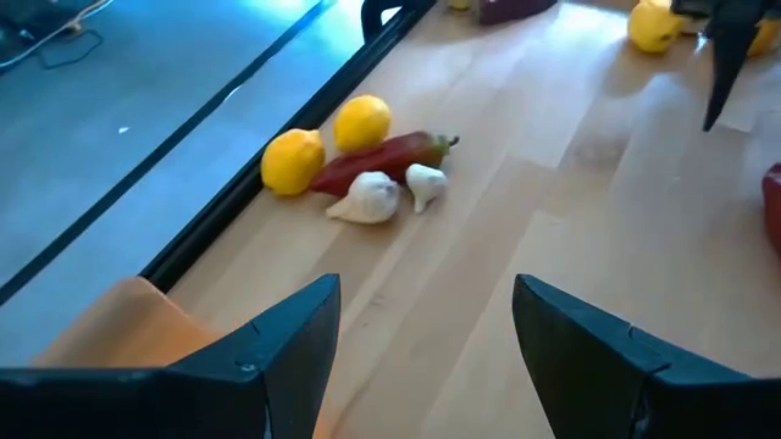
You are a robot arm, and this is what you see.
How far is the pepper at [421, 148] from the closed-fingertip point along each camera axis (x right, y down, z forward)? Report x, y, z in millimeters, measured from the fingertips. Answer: [15, -87, 248]
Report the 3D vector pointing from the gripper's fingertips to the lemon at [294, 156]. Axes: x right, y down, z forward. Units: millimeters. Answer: [-99, -79, 247]
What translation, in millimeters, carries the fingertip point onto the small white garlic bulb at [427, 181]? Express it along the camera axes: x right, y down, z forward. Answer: [19, -56, 234]
